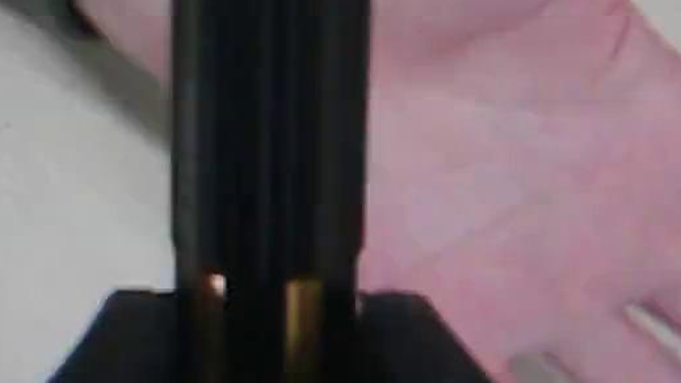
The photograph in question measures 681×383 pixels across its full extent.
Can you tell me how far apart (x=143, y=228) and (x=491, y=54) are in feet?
0.437

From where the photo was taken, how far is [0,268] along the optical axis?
31.8 cm

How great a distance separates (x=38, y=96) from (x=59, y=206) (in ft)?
0.113

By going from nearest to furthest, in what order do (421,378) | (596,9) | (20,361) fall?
(421,378), (596,9), (20,361)

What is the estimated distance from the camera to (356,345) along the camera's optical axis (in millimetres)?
105

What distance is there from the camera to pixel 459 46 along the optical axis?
0.226 metres

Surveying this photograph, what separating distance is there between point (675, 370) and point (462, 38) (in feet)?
0.256

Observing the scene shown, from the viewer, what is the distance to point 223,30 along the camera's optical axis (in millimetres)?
103

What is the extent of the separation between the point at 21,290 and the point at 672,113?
179mm

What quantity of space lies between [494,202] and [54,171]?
0.146m

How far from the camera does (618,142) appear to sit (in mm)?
230

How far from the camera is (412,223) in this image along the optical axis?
234 millimetres

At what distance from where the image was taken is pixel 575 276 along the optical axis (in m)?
0.235

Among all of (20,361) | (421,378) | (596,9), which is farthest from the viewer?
(20,361)

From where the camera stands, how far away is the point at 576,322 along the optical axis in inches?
9.32

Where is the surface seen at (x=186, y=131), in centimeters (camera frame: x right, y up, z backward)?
(-1.4, 0.6, -10.8)

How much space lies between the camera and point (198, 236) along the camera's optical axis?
108 mm

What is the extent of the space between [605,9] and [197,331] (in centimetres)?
14.0

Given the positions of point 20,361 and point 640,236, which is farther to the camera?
point 20,361

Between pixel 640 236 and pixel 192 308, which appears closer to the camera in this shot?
pixel 192 308

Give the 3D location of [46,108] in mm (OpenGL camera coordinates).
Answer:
(-85, 24, -333)

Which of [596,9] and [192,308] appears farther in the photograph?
[596,9]

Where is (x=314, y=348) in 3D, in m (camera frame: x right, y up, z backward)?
(-0.002, -0.014, -0.103)
